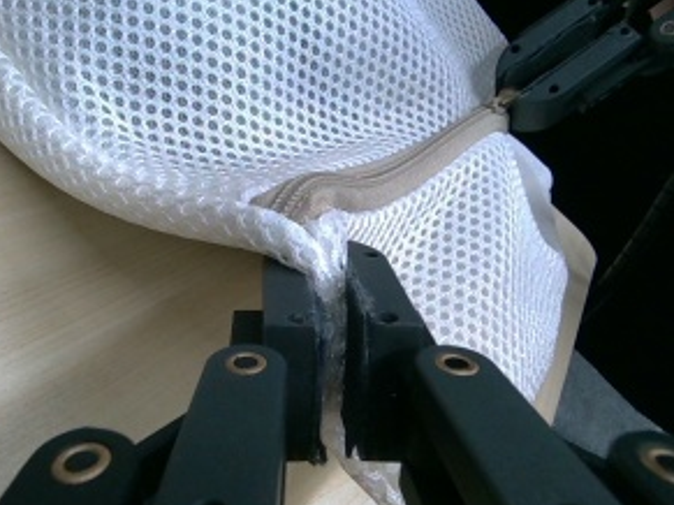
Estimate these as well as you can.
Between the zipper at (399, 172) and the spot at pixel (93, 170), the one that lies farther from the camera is the zipper at (399, 172).
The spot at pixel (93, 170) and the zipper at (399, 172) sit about 95 millimeters from each other.
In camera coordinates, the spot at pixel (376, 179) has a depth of 156 millimeters.
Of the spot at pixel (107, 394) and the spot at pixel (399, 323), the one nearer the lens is the spot at pixel (399, 323).
